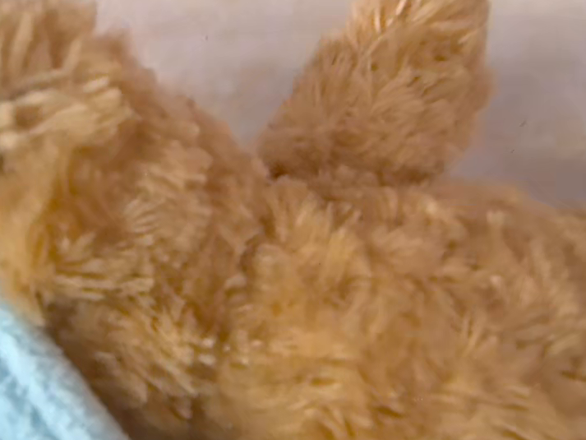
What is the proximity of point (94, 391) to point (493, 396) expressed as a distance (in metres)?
0.072

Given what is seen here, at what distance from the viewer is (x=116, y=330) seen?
8.7 centimetres

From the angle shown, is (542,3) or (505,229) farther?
(542,3)

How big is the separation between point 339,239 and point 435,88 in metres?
0.069

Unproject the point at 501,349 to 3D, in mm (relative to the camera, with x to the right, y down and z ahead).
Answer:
(38, 24, 112)

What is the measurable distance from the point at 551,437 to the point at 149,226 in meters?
0.082

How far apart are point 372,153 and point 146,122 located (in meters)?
0.079

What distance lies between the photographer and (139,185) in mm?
87

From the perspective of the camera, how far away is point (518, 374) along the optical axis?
0.111 metres

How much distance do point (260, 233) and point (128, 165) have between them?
2.8 centimetres

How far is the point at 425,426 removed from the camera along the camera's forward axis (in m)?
0.104

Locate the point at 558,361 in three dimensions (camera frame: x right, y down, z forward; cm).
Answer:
(5.0, 2.6, 11.6)

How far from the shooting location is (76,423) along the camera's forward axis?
0.076 metres

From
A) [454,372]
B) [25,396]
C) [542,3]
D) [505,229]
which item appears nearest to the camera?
[25,396]

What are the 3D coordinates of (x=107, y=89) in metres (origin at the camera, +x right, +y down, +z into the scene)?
(-0.029, -0.019, 0.084)

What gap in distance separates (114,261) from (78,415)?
0.076 feet

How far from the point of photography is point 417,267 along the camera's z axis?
0.113 m

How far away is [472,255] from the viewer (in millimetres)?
120

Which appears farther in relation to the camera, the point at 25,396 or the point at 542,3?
the point at 542,3

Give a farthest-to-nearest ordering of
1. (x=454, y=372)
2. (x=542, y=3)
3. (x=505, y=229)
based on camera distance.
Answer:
(x=542, y=3)
(x=505, y=229)
(x=454, y=372)

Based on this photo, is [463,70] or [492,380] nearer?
[492,380]

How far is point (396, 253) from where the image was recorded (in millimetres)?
113

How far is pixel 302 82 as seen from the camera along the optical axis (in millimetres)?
165
